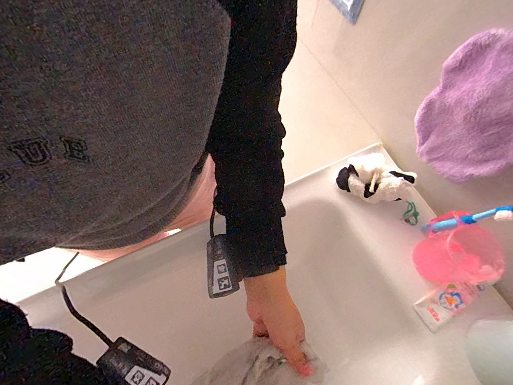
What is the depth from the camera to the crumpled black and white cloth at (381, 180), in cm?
42.8
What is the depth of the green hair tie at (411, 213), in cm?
43.3
